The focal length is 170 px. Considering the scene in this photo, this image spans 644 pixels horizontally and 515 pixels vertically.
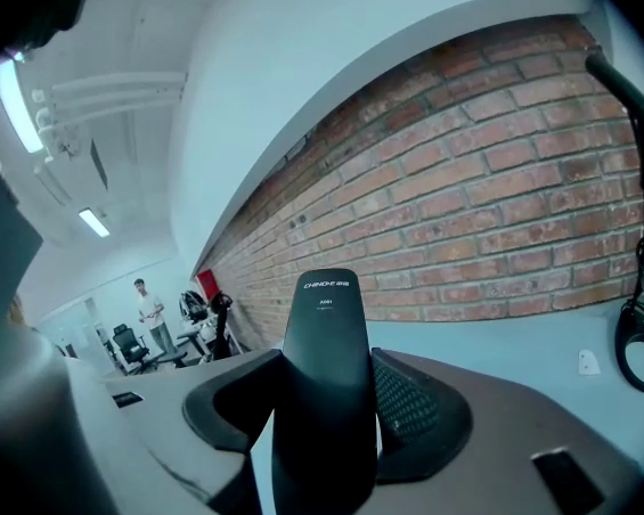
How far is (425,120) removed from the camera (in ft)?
1.011

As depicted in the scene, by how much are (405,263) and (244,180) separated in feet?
2.153

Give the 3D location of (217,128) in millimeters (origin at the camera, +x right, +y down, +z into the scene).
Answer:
(-508, -628, 655)

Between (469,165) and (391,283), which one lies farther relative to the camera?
(391,283)

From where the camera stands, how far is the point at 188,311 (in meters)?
1.810

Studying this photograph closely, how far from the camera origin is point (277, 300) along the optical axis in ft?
3.421

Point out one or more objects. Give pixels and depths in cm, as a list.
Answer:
- black handset (326, 317): 11.3 cm

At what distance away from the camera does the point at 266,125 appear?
1.468 feet

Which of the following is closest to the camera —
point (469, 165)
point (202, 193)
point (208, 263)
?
point (469, 165)

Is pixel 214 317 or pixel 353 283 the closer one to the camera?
pixel 353 283

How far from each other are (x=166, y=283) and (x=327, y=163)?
190.76 inches

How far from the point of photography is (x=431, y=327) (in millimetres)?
428

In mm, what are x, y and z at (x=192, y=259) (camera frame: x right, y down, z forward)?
(-1906, 12, 2203)

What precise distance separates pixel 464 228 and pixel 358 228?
294 millimetres

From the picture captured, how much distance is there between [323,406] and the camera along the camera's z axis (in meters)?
0.082

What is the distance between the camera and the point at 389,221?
1.495 ft

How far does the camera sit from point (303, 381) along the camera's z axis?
0.091 m
